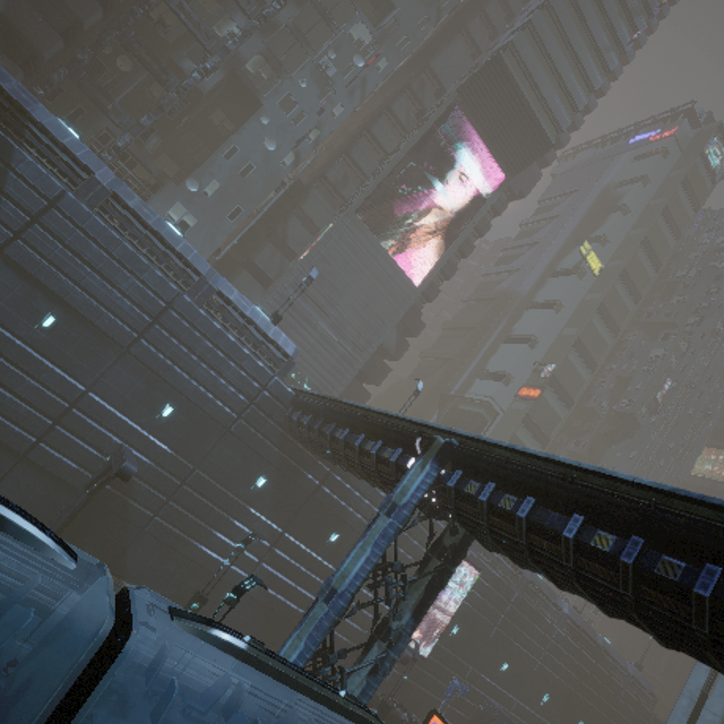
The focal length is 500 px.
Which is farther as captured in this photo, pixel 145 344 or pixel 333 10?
pixel 333 10

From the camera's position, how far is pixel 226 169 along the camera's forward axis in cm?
3717

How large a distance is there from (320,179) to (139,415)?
26630mm

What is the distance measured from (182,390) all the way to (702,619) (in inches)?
861

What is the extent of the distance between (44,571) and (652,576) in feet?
67.5

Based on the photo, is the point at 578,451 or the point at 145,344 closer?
the point at 145,344

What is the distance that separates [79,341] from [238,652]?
17.7 m

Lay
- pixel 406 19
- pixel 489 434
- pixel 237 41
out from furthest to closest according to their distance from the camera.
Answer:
pixel 489 434, pixel 406 19, pixel 237 41

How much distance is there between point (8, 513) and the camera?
302 inches

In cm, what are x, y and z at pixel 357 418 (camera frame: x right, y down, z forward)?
(-15, 231, 2001)

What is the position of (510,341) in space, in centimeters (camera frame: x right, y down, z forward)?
(1920, -249, 6462)

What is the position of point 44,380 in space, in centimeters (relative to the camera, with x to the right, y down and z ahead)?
(-1339, 86, 2181)

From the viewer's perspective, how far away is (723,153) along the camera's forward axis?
72.7 metres

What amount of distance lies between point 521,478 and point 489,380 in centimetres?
5059

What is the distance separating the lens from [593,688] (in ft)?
131

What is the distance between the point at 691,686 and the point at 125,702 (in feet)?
97.1

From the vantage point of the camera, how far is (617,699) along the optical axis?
1636 inches

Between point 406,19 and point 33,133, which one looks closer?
point 33,133

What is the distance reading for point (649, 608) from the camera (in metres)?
8.94

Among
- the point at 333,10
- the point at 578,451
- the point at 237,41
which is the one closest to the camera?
the point at 237,41

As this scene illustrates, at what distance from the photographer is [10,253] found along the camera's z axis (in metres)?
21.1

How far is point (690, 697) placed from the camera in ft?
83.0

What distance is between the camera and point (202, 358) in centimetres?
2472
